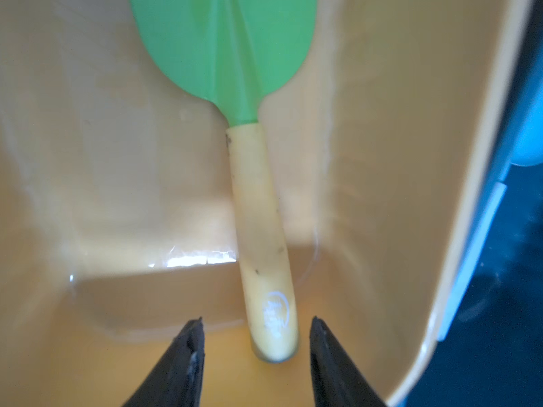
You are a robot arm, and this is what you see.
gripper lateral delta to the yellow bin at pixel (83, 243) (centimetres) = left: 8.3
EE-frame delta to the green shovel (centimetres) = left: 1.0; up: 9.8; forward: 4.1
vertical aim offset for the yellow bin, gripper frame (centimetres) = up: 2.1
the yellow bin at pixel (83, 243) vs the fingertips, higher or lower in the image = higher
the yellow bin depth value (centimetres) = 11.0
